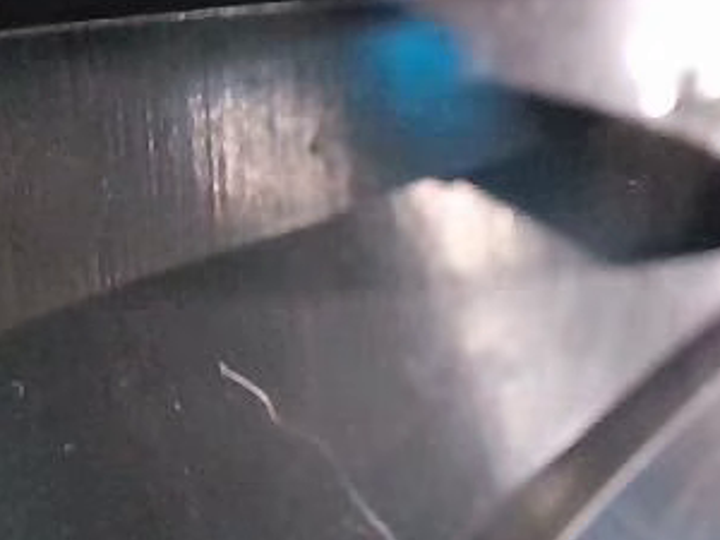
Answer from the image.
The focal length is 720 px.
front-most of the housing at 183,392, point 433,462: The housing at 183,392.
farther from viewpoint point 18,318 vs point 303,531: Point 303,531.
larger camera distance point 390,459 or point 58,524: Point 390,459.
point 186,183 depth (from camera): 8.6 centimeters.
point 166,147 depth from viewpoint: 9.0 centimeters.
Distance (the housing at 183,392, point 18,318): 1.8 centimeters.
